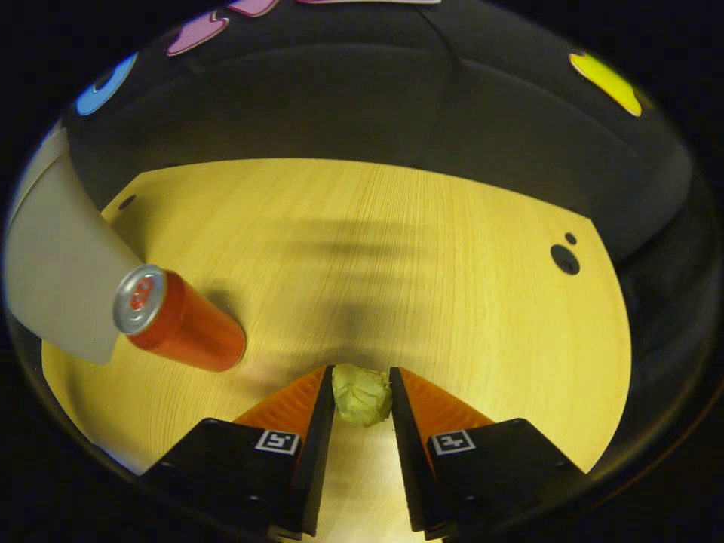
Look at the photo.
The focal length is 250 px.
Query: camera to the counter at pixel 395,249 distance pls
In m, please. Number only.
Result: 0.237
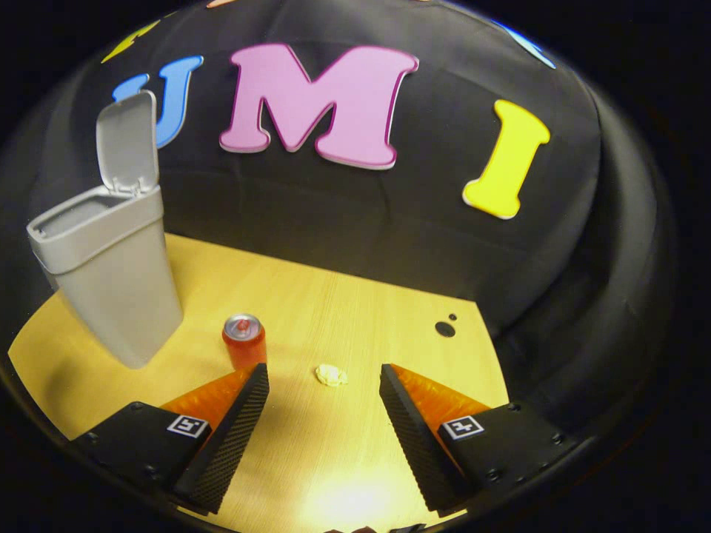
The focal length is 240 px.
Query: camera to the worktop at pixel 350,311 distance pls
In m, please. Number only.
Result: 0.525
